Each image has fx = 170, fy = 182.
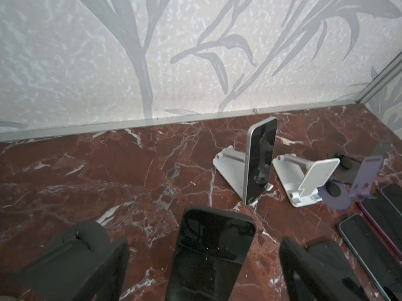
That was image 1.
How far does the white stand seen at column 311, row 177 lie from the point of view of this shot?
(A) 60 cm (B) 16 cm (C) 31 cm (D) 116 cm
C
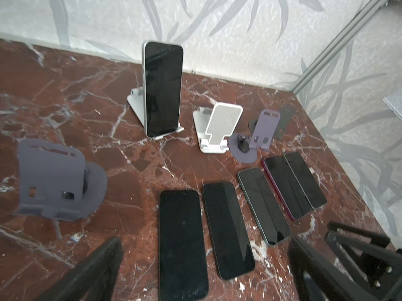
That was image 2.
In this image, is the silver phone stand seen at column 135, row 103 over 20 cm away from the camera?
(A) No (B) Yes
B
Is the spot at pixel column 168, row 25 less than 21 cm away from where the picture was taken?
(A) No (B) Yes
A
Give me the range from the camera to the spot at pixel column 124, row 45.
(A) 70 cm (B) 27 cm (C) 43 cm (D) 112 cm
C
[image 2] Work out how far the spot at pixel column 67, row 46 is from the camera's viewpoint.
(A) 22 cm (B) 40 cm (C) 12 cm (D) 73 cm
B
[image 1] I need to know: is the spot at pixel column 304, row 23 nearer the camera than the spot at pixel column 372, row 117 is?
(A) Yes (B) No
A
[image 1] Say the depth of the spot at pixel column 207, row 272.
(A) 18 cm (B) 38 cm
A
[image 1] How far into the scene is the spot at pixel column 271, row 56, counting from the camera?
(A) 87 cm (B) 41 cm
B
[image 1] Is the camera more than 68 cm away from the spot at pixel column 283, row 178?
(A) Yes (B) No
B
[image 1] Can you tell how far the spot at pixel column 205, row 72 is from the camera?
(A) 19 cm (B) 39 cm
B
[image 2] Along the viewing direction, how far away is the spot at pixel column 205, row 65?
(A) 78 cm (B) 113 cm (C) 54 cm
C
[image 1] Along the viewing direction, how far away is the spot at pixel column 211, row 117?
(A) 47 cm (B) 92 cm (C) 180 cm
A
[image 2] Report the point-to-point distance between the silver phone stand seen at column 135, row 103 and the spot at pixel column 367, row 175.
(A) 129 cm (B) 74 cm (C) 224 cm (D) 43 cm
B
